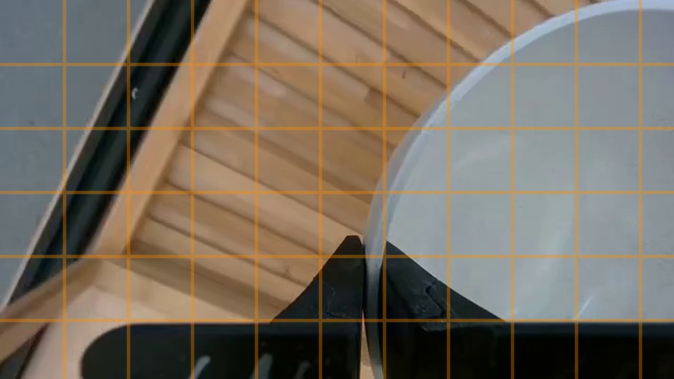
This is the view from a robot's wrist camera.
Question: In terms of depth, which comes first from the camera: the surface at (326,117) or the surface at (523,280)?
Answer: The surface at (523,280).

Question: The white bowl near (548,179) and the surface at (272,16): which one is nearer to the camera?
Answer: The white bowl near (548,179).

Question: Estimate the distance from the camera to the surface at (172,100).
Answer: ~199 mm.

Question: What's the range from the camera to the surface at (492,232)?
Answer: ~138 mm.

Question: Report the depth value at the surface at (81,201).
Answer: ~197 mm.

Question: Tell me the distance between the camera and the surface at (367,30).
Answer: ~219 mm.

